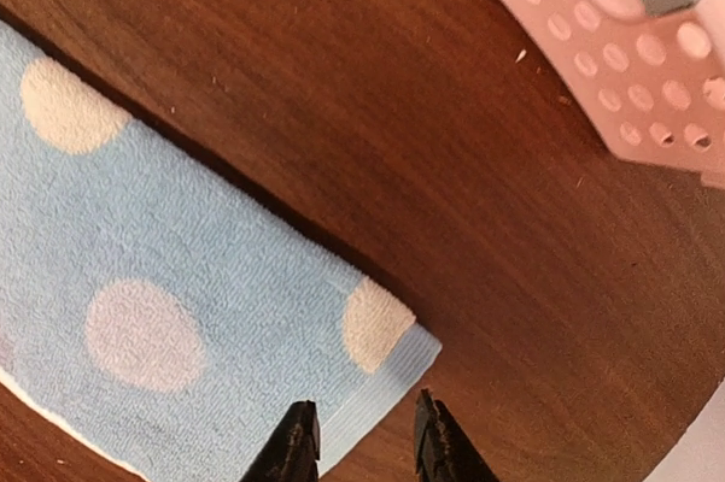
**The spotted towel at pixel (147, 309): still ahead of the fingertips after they advance 8 cm in the direction they face? Answer yes or no.**
No.

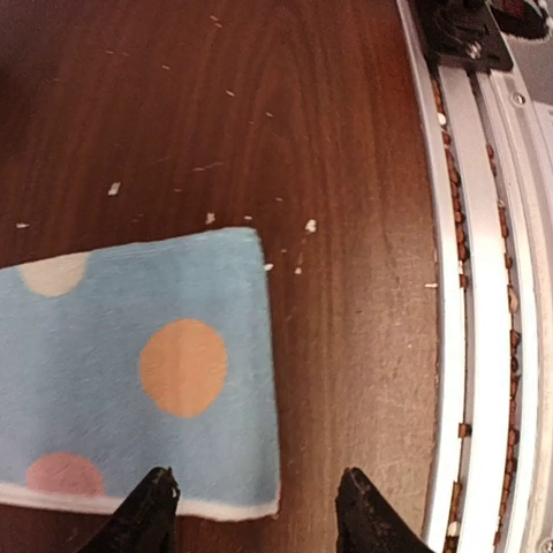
**The patched towel at pixel (50, 379): still ahead of the fingertips after they advance 20 cm in the direction they face? Answer yes or no.**
No.

